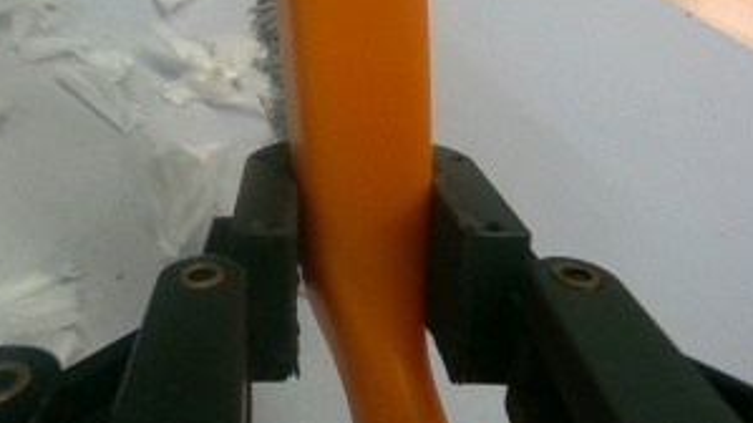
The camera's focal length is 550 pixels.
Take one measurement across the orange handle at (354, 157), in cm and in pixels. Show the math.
Physical size: about 2.2 cm
Edge pixels: (295, 162), (428, 153)
Size in pixels = sqrt((428 - 295)^2 + (162 - 153)^2) = 133 px
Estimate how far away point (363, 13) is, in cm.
8.2
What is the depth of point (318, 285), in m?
0.09
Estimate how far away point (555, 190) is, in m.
0.26
